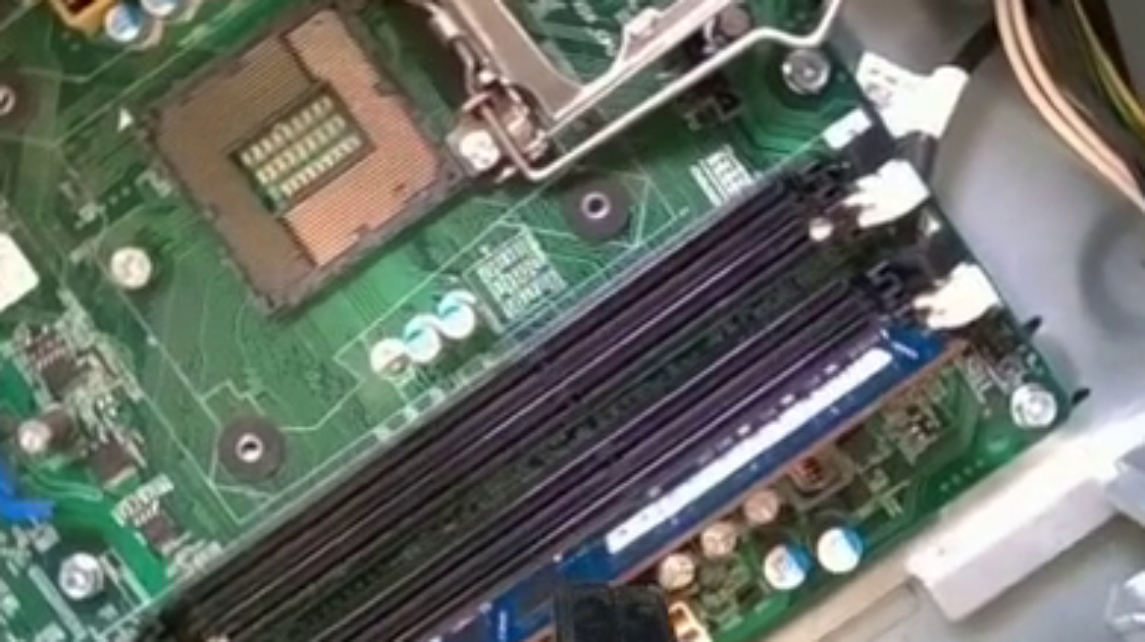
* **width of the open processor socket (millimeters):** 39
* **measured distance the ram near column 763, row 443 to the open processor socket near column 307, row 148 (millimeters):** 92
